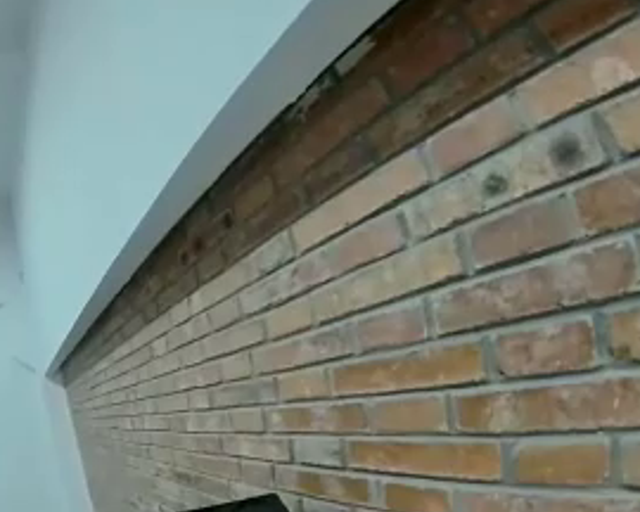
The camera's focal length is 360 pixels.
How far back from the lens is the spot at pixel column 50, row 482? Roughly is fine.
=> The spot at pixel column 50, row 482 has a depth from the camera of 174 cm.
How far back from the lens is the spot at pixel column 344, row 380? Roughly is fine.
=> The spot at pixel column 344, row 380 has a depth from the camera of 55 cm.
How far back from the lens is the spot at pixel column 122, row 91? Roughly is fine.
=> The spot at pixel column 122, row 91 has a depth from the camera of 73 cm.
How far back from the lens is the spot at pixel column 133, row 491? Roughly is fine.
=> The spot at pixel column 133, row 491 has a depth from the camera of 118 cm.
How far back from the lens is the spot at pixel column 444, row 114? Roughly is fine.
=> The spot at pixel column 444, row 114 has a depth from the camera of 47 cm.
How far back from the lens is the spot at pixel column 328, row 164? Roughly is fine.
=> The spot at pixel column 328, row 164 has a depth from the camera of 58 cm.
